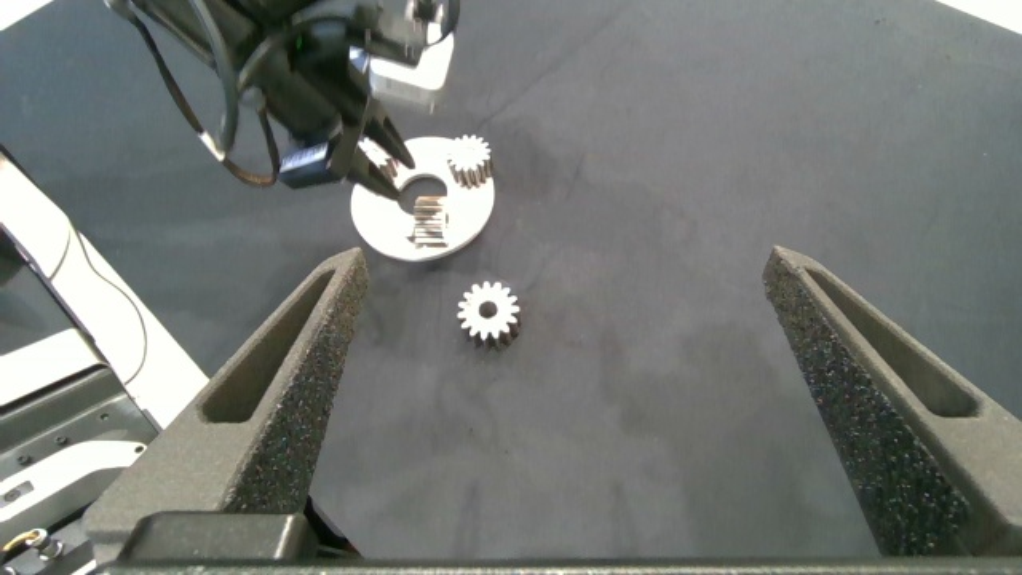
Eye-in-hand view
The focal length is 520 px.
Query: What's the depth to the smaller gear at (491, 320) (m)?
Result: 0.431 meters
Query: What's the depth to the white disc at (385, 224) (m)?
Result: 0.484 meters
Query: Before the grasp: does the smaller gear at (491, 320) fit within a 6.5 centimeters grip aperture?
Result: yes
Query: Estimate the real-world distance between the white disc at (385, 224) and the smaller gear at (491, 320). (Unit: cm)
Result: 14.3 centimeters
